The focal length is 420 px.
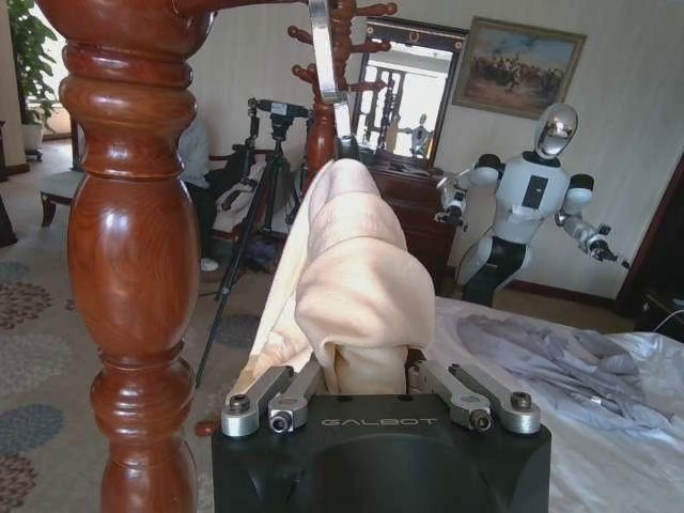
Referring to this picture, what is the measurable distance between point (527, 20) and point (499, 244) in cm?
196.1

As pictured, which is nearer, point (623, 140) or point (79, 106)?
point (79, 106)

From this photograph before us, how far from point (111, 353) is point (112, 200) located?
108 millimetres

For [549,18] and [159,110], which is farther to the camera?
[549,18]

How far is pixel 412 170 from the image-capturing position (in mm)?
3101

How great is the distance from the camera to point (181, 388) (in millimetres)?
314

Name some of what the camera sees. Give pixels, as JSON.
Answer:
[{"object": "clothes hanger", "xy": [326, 59]}]

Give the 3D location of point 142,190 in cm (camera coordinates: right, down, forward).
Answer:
(-11.7, -4.2, 24.3)

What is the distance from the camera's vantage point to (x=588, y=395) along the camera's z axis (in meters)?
1.19

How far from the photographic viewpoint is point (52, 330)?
2.07m

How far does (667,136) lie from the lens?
312.6 cm

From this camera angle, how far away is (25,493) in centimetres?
131.7

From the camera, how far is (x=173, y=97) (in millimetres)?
233

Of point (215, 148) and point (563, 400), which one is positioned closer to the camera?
point (563, 400)

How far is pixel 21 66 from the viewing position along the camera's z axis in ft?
13.47

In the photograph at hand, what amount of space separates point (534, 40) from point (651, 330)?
2.12m

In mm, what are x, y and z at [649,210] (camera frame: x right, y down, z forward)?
(2424, -416, 3321)

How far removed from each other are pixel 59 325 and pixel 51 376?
1.382 ft
